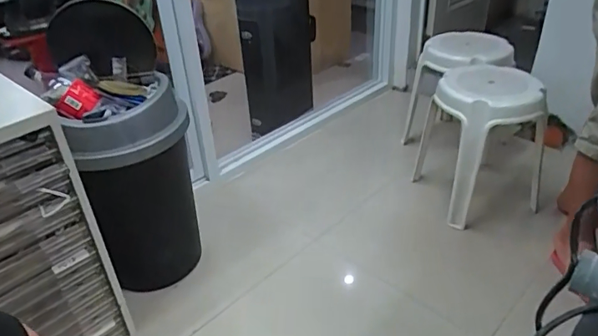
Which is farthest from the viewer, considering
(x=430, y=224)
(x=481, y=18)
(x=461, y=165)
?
(x=481, y=18)

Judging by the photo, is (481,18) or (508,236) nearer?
(508,236)

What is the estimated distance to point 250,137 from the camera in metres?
2.455

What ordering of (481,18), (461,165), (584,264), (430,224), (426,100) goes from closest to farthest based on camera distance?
1. (584,264)
2. (461,165)
3. (430,224)
4. (426,100)
5. (481,18)

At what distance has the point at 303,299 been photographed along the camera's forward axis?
5.105 feet

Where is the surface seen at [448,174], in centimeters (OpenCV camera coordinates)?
(48.8, 2.0, 156.4)

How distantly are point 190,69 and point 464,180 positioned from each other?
41.41 inches

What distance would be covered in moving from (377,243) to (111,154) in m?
0.976

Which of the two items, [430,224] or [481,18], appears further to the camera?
[481,18]

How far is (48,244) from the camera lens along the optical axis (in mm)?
1034

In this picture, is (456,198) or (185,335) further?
(456,198)

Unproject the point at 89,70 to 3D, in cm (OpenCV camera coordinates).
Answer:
(-57.6, -26.8, 132.1)

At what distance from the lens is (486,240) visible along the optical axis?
1.562 meters

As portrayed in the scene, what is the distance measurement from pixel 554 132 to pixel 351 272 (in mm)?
1134

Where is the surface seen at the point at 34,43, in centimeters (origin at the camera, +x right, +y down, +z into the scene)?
(-84.6, -40.0, 153.7)

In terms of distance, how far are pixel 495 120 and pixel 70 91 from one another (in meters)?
1.186

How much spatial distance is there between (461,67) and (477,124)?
0.874 ft

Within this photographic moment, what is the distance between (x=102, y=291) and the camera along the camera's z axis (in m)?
1.166

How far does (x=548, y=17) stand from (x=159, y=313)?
1.680 meters

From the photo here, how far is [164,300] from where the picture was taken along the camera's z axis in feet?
4.711

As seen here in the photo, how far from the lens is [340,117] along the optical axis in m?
2.239

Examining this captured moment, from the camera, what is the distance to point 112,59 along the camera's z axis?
1.365 metres

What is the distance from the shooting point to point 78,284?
1.120 meters
